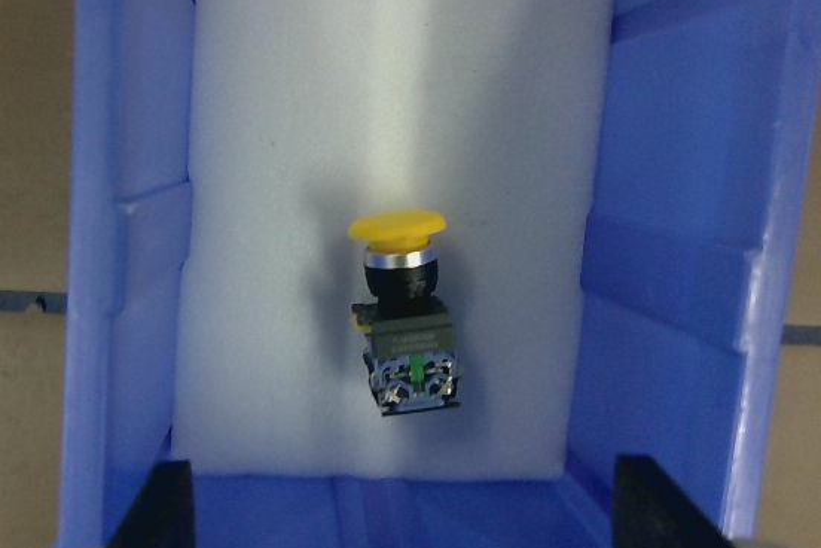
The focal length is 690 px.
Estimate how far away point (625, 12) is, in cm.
28.1
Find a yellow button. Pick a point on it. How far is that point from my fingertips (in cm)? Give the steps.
Where the fingertips would meet: at (398, 474), depth ≈ 16.0 cm
Yellow button: at (393, 233), depth ≈ 26.2 cm
Forward = object depth - fingertip depth = 26.2 - 16.0 = 10.2 cm
Right of the fingertips ≈ 0.5 cm
Down from the fingertips ≈ -5.5 cm
Total distance = sqrt(forward^2 + right^2 + down^2) = sqrt(10.2^2 + 0.5^2 + (-5.5)^2) = 11.6 cm
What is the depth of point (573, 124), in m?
0.296
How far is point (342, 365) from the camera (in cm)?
29.9
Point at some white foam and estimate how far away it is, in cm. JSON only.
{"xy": [402, 27], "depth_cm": 28.7}
